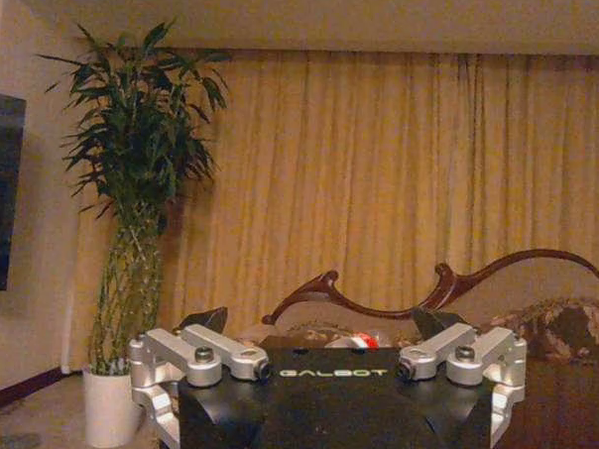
(1) Compute the depth of the spot at pixel (545,46) in camera coordinates. (Unit: feet) Format: JSON
Solution: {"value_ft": 7.6}
(2) What depth does the camera see the spot at pixel (578,104) at? (Unit: feet) Format: JSON
Solution: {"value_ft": 8.0}
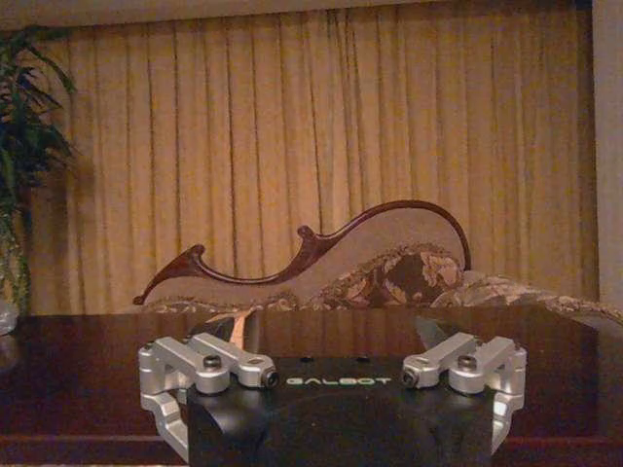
(3) Compute the depth of the spot at pixel (167,197) in camera coordinates. (Unit: feet) Format: JSON
Solution: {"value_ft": 8.1}
(4) What depth does the camera see the spot at pixel (67,70) at? (Unit: feet) Format: JSON
Solution: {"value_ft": 8.1}
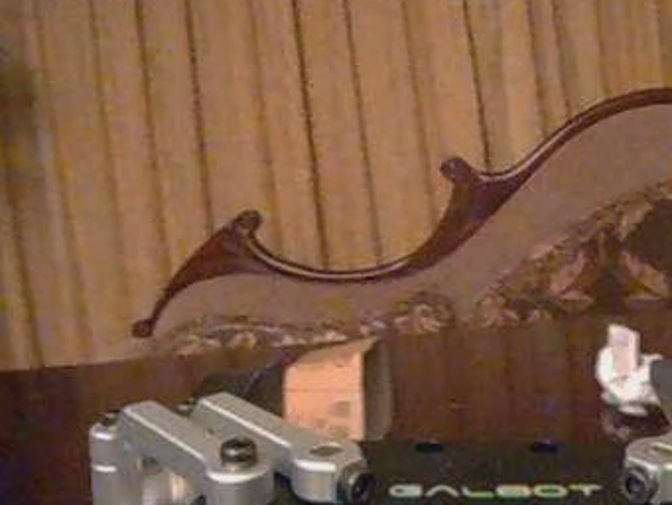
(5) Compute the depth of the spot at pixel (337,121) in camera coordinates. (Unit: feet) Format: JSON
Solution: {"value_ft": 8.2}
(6) What depth does the camera see the spot at pixel (251,320) at? (Unit: feet) Format: JSON
Solution: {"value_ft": 6.1}
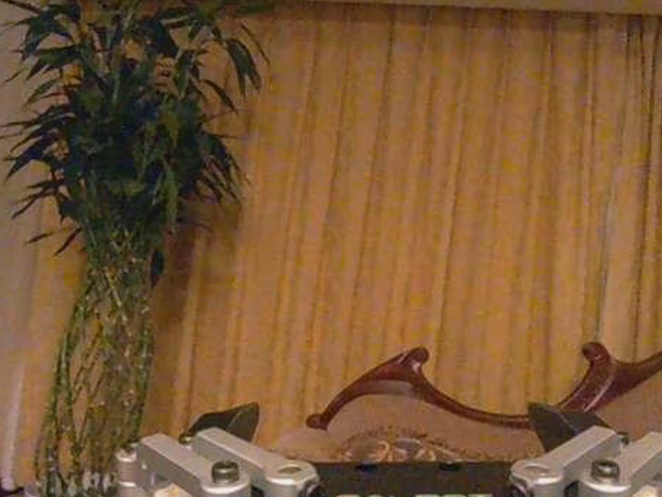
(7) Compute the depth of the spot at pixel (554,357) in camera coordinates. (Unit: feet) Format: JSON
Solution: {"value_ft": 7.3}
(8) What depth does the camera see the spot at pixel (377,45) at? (Unit: feet) Format: JSON
Solution: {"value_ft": 8.2}
